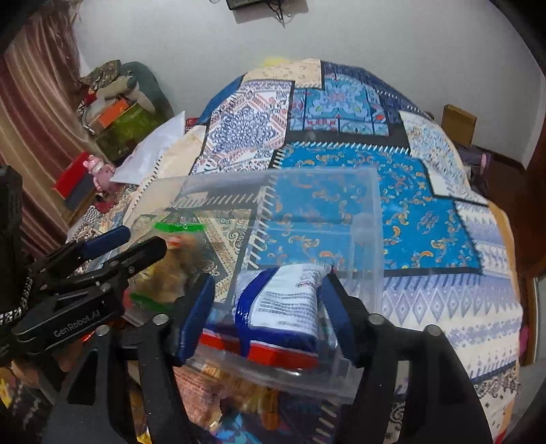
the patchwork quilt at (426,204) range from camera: 0.201 m
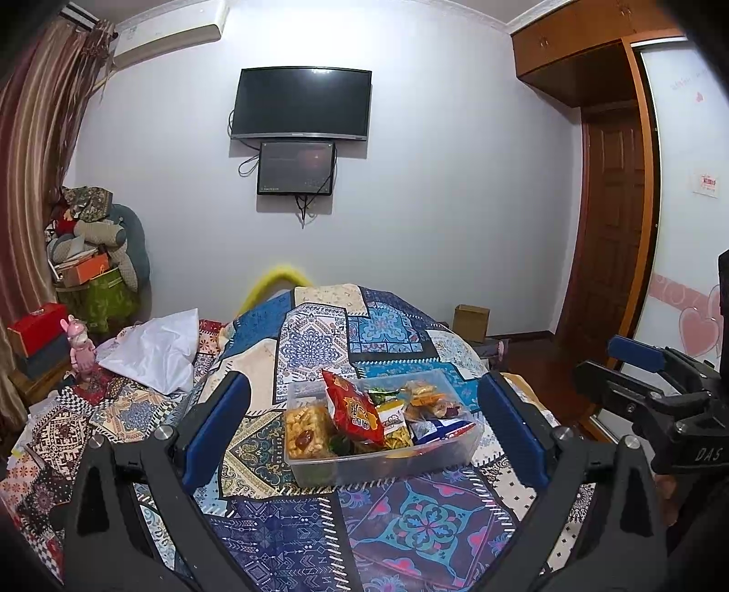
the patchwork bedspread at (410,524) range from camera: 0.244 m
